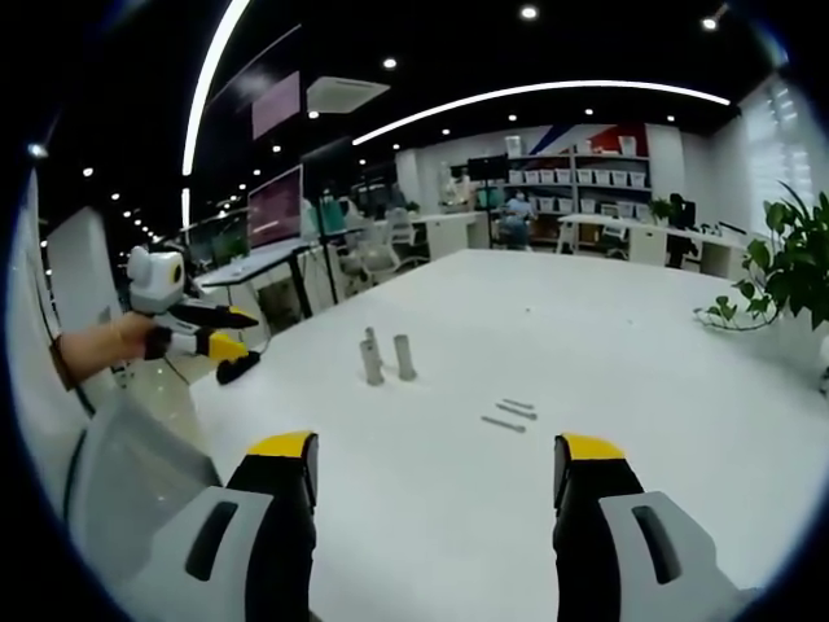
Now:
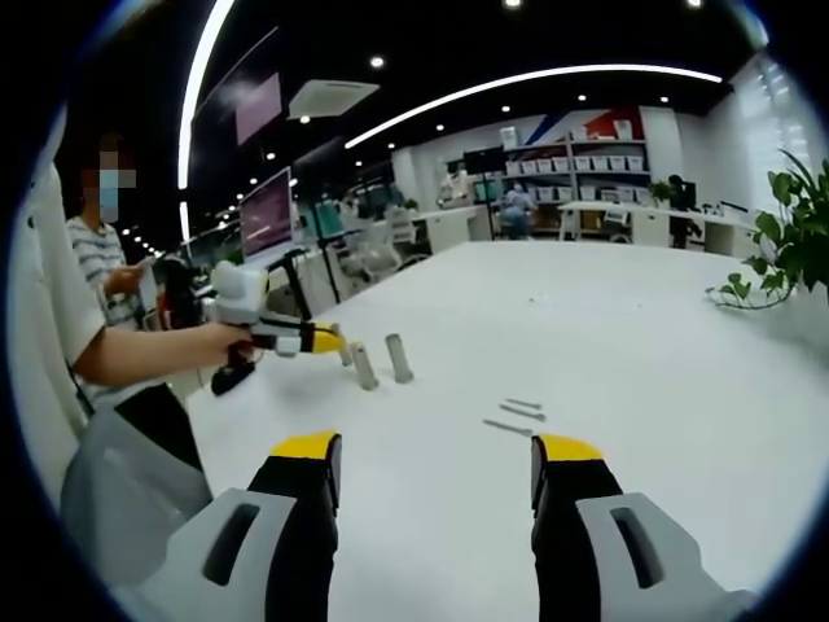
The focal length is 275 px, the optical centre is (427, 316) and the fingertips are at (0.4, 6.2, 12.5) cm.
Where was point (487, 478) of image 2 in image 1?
[485, 469]
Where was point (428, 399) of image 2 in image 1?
[430, 397]
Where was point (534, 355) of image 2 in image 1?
[528, 361]
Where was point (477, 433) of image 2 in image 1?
[476, 430]
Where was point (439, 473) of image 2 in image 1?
[441, 463]
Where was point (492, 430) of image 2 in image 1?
[490, 428]
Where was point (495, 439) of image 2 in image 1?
[493, 437]
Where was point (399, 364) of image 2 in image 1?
[404, 363]
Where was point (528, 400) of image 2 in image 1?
[522, 401]
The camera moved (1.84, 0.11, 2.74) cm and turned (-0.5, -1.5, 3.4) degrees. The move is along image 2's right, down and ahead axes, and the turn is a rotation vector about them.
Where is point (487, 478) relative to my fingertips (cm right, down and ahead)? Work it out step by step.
Same point in image 1: (485, 469)
Lens distortion: too large to triangulate
Depth by eye ≈ 20.4 cm
Right of the camera ≈ 5.2 cm
Down from the camera ≈ 14.0 cm
From the fingertips = (right, down, depth) − fingertips = (5.2, 14.0, 20.4) − (0.4, 6.2, 12.5) = (4.8, 7.8, 7.9) cm
Would closing now pinch that exact spot? no
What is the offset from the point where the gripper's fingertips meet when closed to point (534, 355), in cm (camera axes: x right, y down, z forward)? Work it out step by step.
Same point in image 1: (528, 361)
Lens distortion: small
Corrected for the turn = (528, 361) rotated by (0.5, 1.5, -3.4) degrees = (539, 353)
Disparity in x = 539 − 534 = 5 px, too small to triangulate
Depth by eye ≈ 35.4 cm
Right of the camera ≈ 14.5 cm
Down from the camera ≈ 5.3 cm
From the fingertips = (right, down, depth) − fingertips = (14.5, 5.3, 35.4) − (0.4, 6.2, 12.5) = (14.1, -0.9, 22.9) cm
Would closing now pinch that exact spot? no
